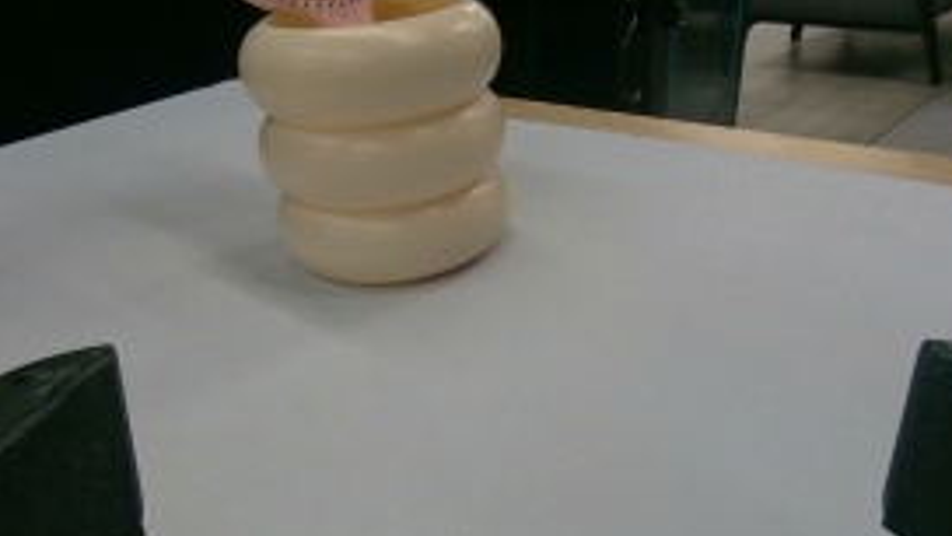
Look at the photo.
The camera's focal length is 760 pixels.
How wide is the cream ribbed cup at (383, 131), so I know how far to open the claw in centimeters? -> About 9.5 cm, judging by the image.
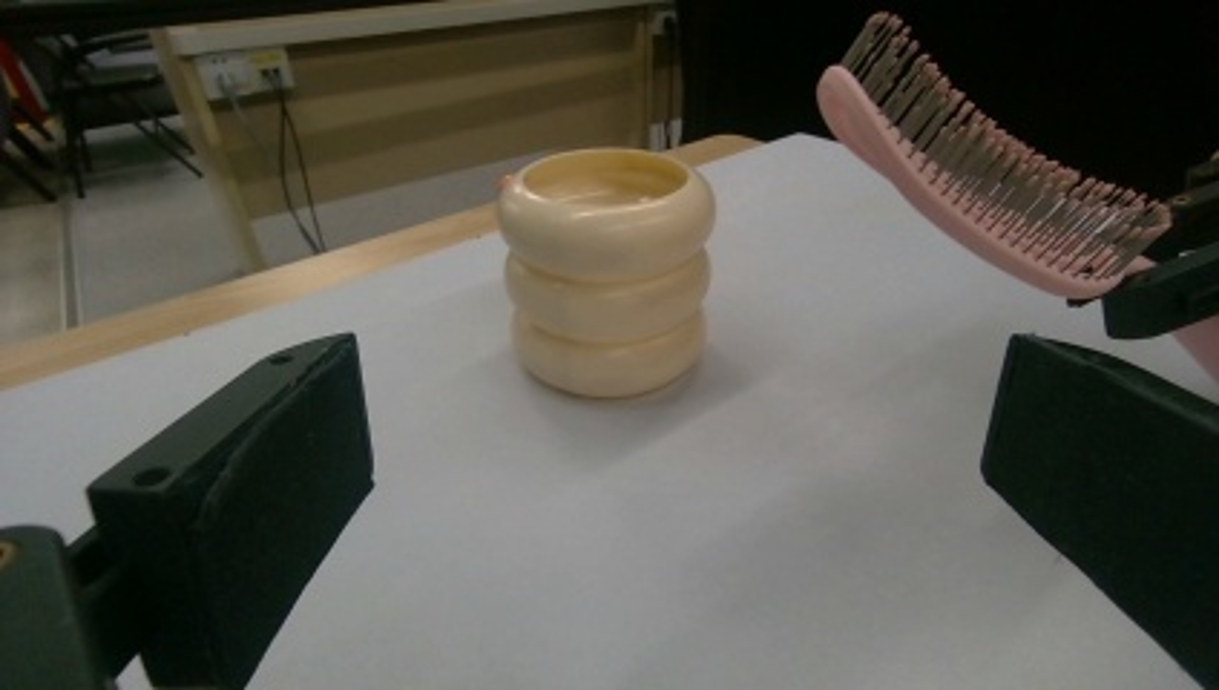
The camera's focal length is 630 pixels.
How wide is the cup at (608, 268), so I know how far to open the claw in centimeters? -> About 9.8 cm, judging by the image.
